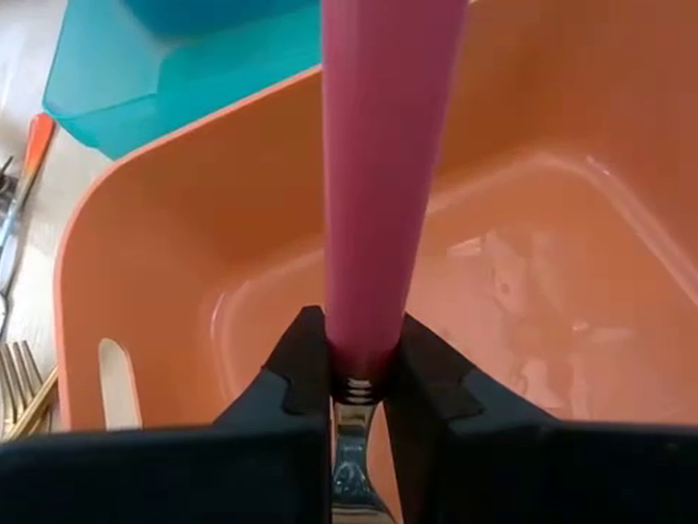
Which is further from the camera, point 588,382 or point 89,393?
point 588,382

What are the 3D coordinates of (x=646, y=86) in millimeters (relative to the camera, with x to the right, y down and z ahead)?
(102, -61, 172)

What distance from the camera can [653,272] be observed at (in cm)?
18.3

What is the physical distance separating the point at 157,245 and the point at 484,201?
0.134 m

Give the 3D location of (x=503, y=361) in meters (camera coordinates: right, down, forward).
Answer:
(0.056, 0.036, 0.178)

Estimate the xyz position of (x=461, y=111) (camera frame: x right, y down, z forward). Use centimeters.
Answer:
(4.3, -5.9, 18.8)

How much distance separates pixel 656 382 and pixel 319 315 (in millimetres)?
131

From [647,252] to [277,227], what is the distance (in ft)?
0.467

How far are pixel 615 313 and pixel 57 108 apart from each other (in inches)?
9.28

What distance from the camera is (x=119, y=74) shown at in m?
0.236

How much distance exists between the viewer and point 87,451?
0.108ft

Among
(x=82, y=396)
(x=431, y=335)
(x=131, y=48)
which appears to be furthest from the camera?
(x=131, y=48)

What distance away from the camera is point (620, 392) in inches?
6.61

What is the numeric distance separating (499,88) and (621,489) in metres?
0.175

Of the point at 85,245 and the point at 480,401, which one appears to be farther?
the point at 85,245

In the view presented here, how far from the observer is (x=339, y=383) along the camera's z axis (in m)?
0.091

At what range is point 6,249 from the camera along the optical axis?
0.243 metres

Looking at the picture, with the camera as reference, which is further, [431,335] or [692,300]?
[692,300]

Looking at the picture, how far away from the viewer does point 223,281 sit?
0.202 m

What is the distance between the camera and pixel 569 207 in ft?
0.652

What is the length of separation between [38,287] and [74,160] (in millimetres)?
80

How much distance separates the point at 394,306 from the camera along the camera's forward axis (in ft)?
0.255

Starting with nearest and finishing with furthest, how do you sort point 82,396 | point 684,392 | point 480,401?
1. point 480,401
2. point 82,396
3. point 684,392
